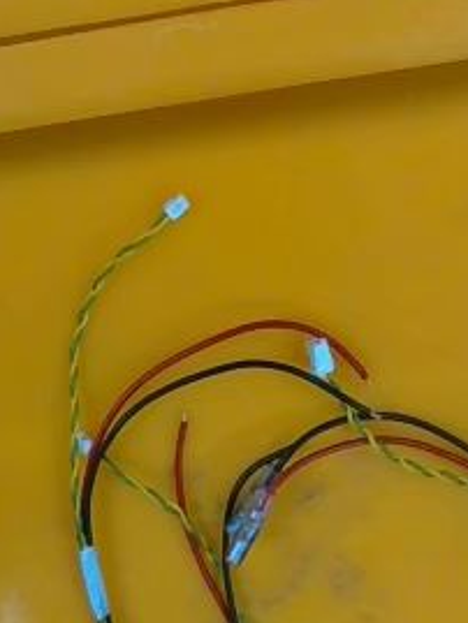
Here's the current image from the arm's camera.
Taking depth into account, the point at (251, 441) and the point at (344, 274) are 5.2 cm apart.
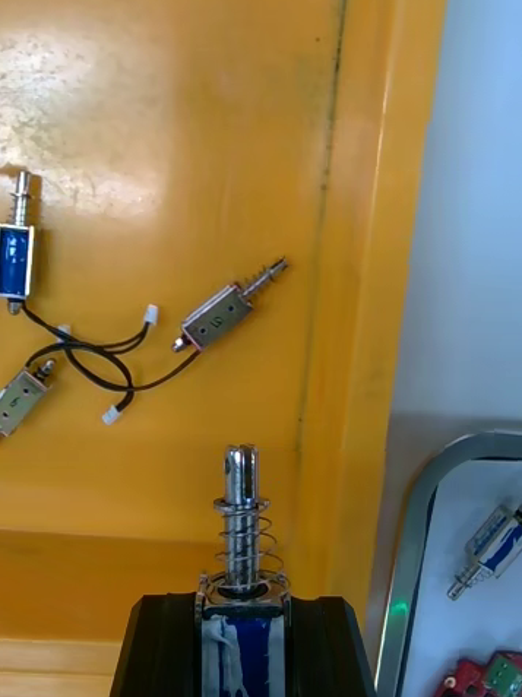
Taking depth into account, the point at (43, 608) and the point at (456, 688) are 21.6 cm apart.
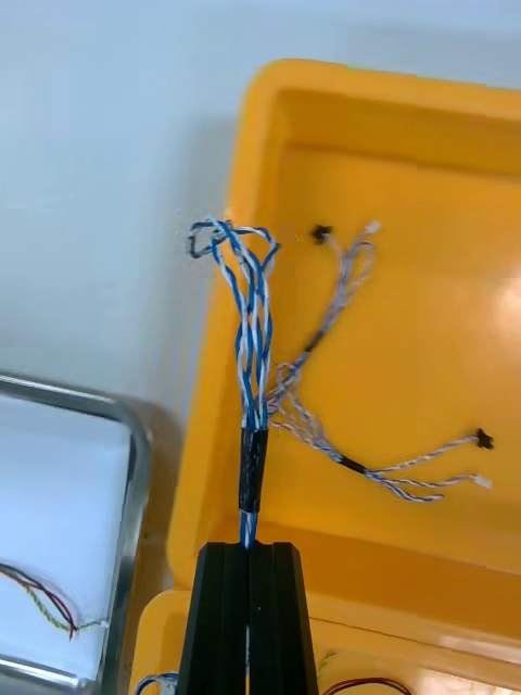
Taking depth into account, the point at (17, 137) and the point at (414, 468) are 37.1 cm apart.
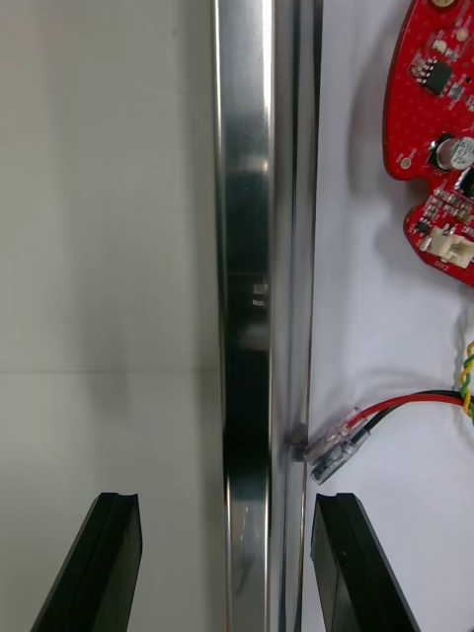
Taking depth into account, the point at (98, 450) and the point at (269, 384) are 7.2 cm apart.
